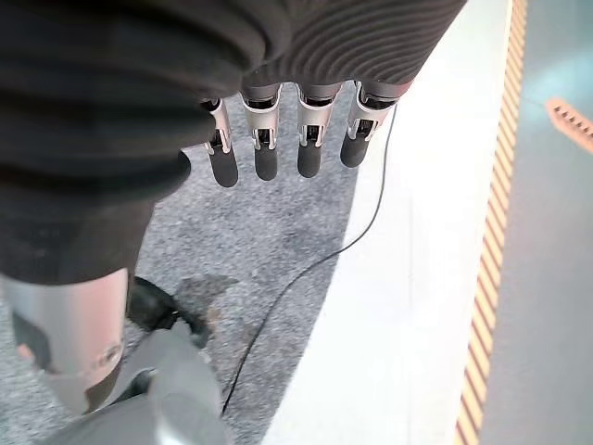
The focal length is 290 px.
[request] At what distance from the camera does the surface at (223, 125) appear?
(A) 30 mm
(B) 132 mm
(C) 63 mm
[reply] (B) 132 mm
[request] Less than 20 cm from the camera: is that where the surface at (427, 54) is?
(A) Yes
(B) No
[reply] (A) Yes
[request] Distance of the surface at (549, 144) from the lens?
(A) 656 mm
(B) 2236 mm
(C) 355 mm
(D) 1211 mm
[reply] (D) 1211 mm
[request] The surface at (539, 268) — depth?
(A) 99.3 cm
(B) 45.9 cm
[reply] (A) 99.3 cm
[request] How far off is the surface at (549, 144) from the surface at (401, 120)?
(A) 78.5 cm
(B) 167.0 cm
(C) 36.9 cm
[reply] (A) 78.5 cm
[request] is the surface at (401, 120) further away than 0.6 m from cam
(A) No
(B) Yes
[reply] (B) Yes
